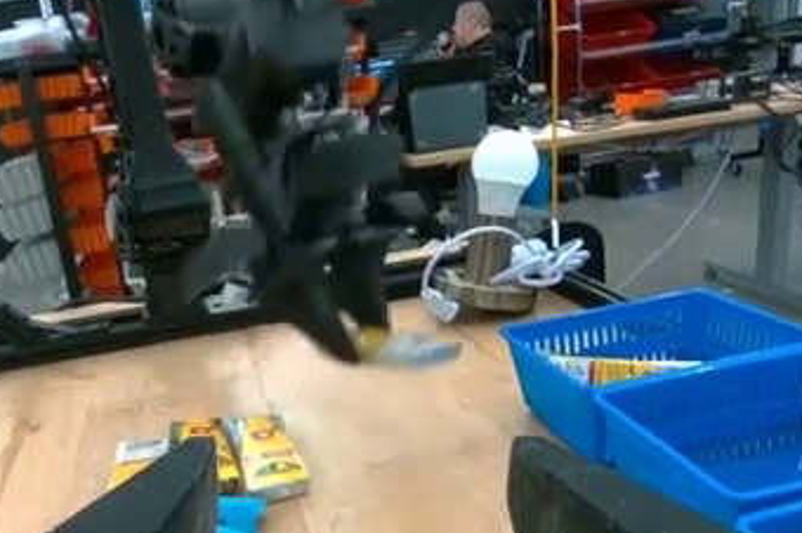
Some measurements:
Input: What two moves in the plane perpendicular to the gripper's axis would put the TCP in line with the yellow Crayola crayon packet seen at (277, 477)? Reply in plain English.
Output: Move 1.9 cm to the left and 18.6 cm down.
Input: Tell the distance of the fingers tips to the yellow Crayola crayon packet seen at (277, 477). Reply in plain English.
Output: 36.2 cm in a straight line.
